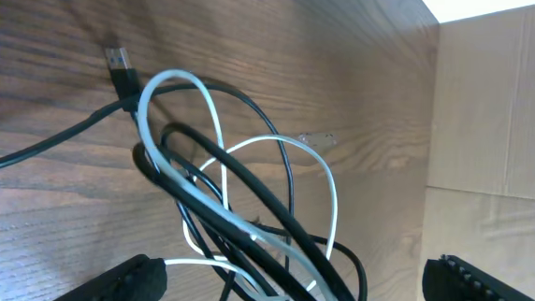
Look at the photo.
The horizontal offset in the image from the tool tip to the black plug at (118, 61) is 11.4 centimetres to the left.
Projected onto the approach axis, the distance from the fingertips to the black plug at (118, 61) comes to 13.3 centimetres.
